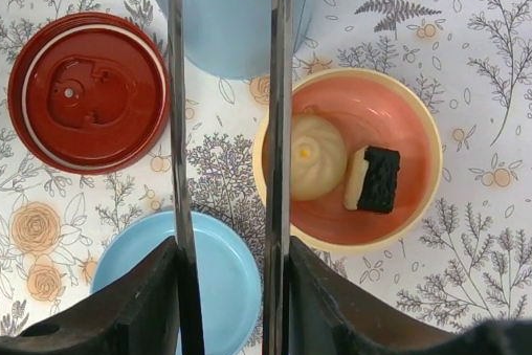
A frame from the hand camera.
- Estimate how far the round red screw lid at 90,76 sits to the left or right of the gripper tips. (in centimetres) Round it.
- left: 11 centimetres
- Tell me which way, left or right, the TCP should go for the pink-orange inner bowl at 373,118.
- right
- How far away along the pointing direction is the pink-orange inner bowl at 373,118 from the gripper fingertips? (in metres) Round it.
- 0.16 metres
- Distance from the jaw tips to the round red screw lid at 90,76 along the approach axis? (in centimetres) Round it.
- 20 centimetres
